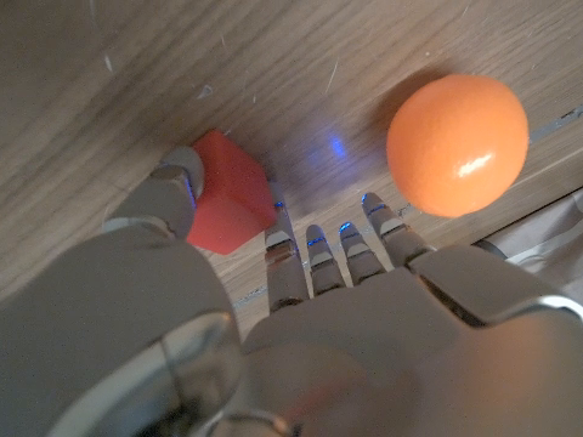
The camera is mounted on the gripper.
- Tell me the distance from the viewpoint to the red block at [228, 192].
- Roughly 4.9 inches.
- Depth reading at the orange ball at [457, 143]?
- Roughly 4.8 inches.
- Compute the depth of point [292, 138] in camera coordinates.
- Roughly 6.4 inches.
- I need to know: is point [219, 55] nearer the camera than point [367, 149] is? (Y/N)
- Y.
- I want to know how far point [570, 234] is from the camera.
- Roughly 14.8 inches.
